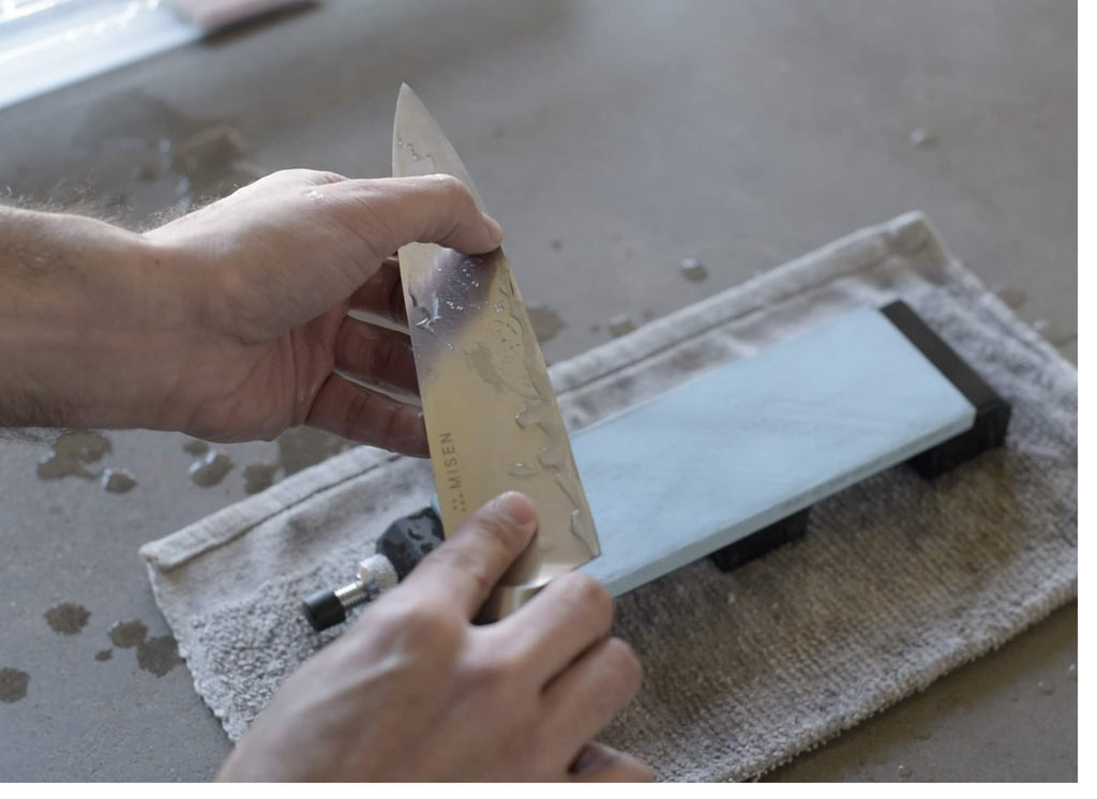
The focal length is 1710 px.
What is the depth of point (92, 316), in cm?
60.0
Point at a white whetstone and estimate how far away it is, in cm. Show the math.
Position in the image: (760, 442)
Opposite edges: (595, 518), (933, 367)
Size in the image = sqrt((933 - 595)**2 + (518 - 367)**2) = 370 px
Actual size ~ 15.2 cm
Distance = focal length * actual size / size in the image = 1710 * 15.2 / 370 = 70.2 cm
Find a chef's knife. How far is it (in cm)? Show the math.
Position in the image: (485, 383)
Opposite edges: (402, 90), (542, 585)
Size in the image = sqrt((542 - 402)**2 + (585 - 90)**2) = 514 px
Actual size ~ 18.3 cm
Distance = focal length * actual size / size in the image = 1710 * 18.3 / 514 = 60.9 cm
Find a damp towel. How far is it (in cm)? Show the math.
Position in the image: (707, 621)
Opposite edges: (168, 621), (1077, 483)
Size in the image = sqrt((1077 - 168)**2 + (621 - 483)**2) = 919 px
Actual size ~ 37.9 cm
Distance = focal length * actual size / size in the image = 1710 * 37.9 / 919 = 70.5 cm
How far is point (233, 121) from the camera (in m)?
0.91
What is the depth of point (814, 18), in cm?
99.2
